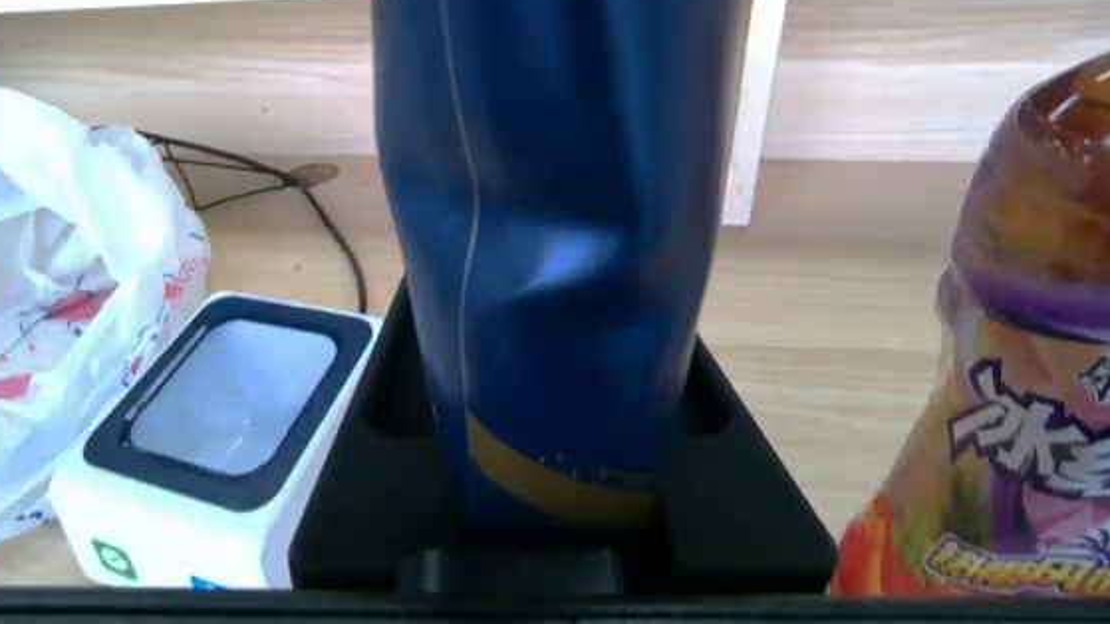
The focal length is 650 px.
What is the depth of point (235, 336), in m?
0.28
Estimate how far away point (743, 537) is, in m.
0.07
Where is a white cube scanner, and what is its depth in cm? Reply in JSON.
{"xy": [187, 477], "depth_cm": 22.5}
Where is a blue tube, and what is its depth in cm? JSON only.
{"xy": [556, 8], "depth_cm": 4.4}
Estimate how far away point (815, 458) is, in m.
0.28
